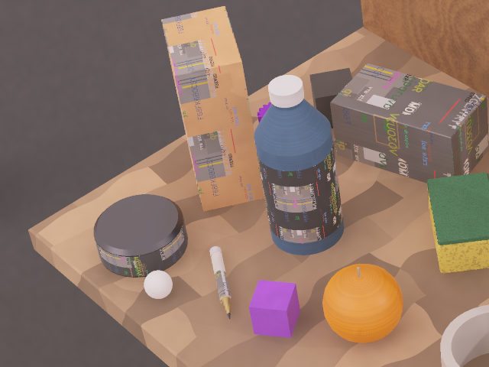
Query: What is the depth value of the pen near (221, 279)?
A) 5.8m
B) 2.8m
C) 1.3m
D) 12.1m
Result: C
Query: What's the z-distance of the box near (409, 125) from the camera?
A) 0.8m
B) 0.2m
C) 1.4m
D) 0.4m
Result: C
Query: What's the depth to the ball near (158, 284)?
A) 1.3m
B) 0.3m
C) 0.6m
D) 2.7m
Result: A
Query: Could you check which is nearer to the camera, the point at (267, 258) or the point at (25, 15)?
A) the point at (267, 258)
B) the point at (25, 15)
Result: A
